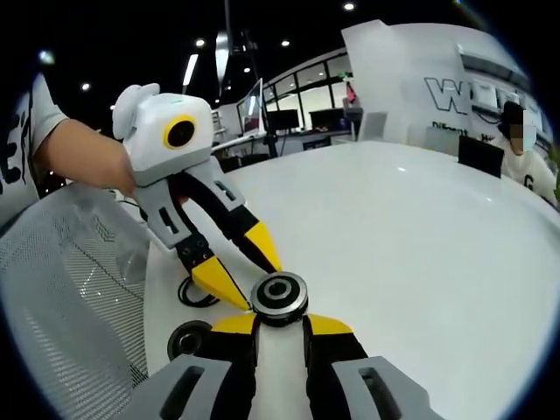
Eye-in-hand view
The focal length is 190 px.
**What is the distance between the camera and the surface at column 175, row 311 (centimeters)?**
13.5 centimeters.

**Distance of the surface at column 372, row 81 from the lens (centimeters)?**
167.2 centimeters.

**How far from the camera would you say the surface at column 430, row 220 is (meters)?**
0.191 meters.

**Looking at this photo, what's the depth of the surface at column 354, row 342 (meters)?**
0.068 meters.

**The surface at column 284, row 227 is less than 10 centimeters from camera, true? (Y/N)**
N.

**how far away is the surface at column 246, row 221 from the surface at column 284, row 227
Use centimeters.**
9.2 centimeters.

